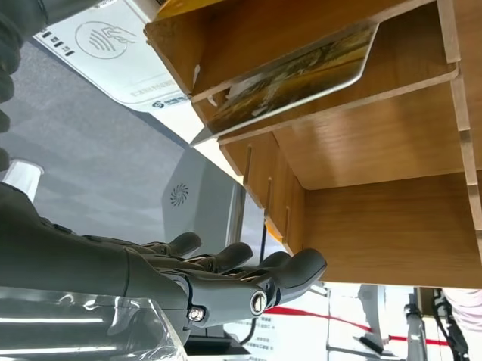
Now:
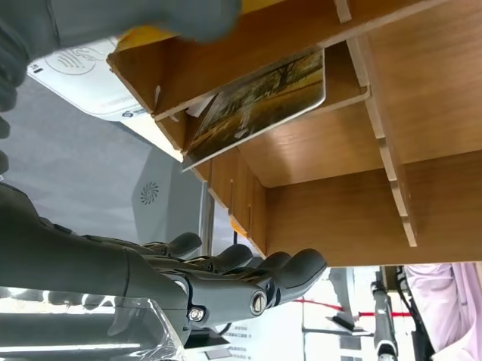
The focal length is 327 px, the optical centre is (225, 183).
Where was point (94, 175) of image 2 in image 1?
[128, 175]
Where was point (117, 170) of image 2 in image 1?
[150, 171]
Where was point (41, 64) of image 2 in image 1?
[73, 46]
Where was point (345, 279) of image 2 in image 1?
[376, 299]
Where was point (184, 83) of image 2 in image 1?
[224, 62]
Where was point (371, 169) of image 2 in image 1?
[431, 174]
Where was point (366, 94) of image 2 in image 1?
[454, 73]
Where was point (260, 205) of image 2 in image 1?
[299, 209]
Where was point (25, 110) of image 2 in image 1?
[67, 107]
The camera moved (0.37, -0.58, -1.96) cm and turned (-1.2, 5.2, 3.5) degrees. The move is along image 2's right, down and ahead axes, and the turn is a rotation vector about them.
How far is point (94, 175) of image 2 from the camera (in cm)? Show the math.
In image 1: (128, 175)
Lens distortion: small
Corrected for the turn = (128, 175) rotated by (1.2, -5.2, -3.5) degrees = (94, 175)
Shift in x = 94 - 94 = 0 px, too small to triangulate
Estimated depth ≈ 248.8 cm
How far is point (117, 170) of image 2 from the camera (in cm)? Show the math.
In image 1: (150, 171)
Lens distortion: small
Corrected for the turn = (150, 171) rotated by (1.2, -5.2, -3.5) degrees = (117, 169)
Shift in y = 169 - 170 = -1 px, too small to triangulate
Estimated depth ≈ 235.9 cm
